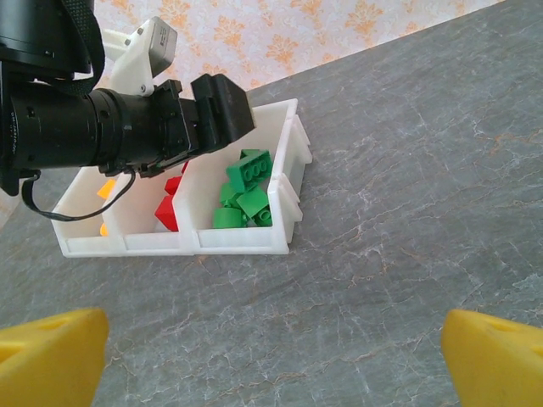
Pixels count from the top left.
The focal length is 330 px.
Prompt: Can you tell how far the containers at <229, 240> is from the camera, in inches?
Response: I'd estimate 14.1 in.

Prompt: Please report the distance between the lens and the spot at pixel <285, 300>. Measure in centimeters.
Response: Roughly 33.5 cm from the viewpoint.

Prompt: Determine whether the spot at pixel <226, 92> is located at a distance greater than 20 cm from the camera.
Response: yes

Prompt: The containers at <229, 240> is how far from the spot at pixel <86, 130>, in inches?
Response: Straight line: 7.0 in.

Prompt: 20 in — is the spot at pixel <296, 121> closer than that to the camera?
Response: yes

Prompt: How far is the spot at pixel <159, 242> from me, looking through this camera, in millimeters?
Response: Roughly 398 mm.

